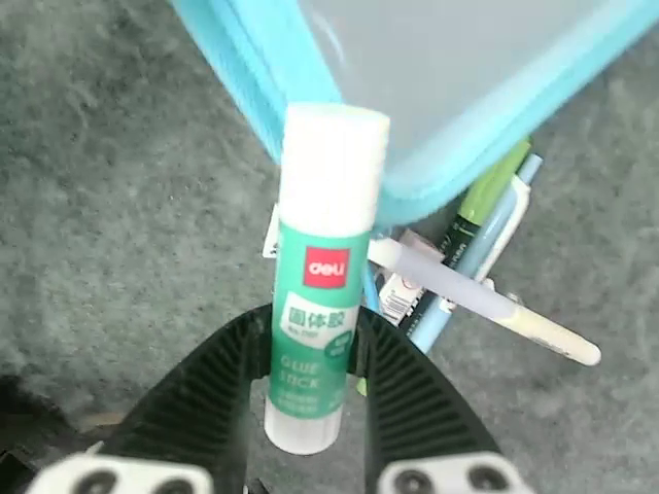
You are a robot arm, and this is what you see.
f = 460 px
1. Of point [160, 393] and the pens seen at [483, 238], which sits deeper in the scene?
pens seen at [483, 238]
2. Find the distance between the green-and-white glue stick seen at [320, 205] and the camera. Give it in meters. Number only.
0.098
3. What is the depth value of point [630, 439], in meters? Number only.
0.255
